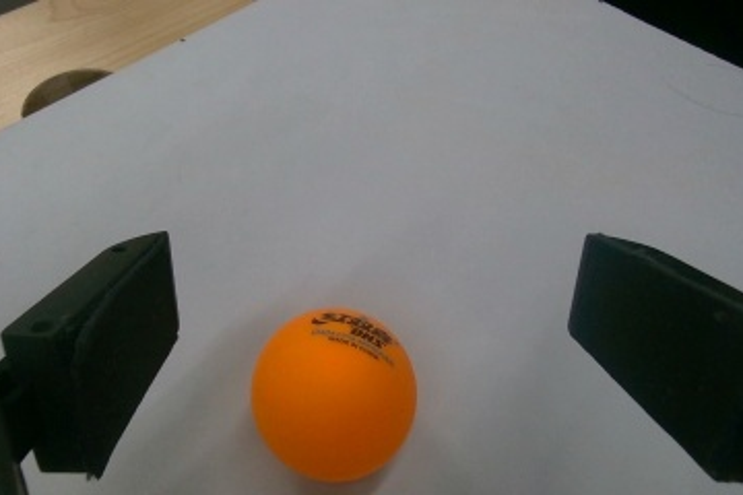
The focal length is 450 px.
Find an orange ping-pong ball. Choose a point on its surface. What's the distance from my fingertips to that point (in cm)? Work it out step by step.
Where the fingertips would meet: pixel (366, 255), depth ≈ 11.2 cm
Orange ping-pong ball: pixel (333, 394), depth ≈ 9.6 cm
Forward = object depth - fingertip depth = 9.6 - 11.2 = -1.6 cm
Right of the fingertips ≈ -0.8 cm
Down from the fingertips ≈ 3.0 cm
Straight-line distance = √(forward² + right² + down²) = √((-1.6)² + (-0.8)² + 3.0²) = 3.5 cm
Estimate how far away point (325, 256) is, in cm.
15.4
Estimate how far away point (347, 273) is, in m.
0.151
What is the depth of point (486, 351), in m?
0.141
